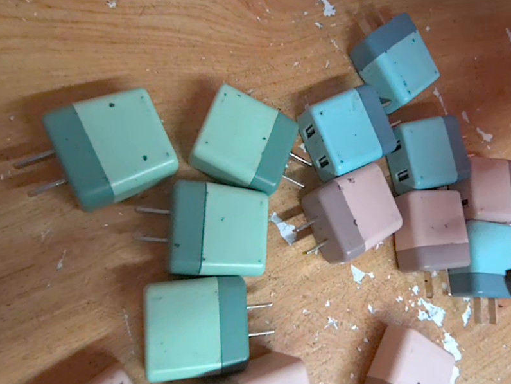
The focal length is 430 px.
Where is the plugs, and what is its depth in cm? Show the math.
Pixel: (219, 229)
Edges: (170, 227), (267, 232)
Apparent size = √((267 − 170)² + (232 − 227)²) = 97 px
True size ≈ 4.5 cm
Depth = focal length × true size ÷ apparent size = 430 × 4.5 ÷ 97 = 19.9 cm
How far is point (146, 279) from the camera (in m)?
0.212
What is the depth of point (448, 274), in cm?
28.5
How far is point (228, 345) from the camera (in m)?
0.198
